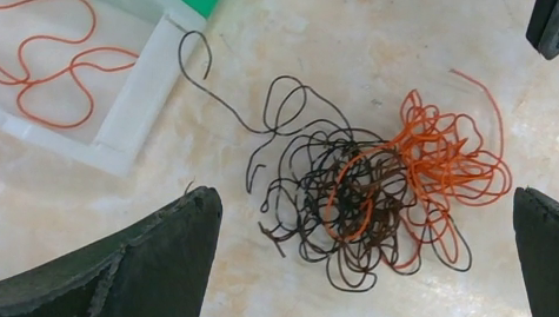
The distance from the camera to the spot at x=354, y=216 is 35 cm.
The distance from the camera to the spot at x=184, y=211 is 13 cm.
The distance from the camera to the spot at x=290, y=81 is 38 cm.
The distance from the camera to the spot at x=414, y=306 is 35 cm.
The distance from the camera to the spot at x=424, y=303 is 35 cm.
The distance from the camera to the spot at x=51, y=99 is 38 cm.
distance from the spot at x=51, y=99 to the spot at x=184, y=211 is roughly 29 cm
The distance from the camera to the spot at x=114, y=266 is 10 cm.
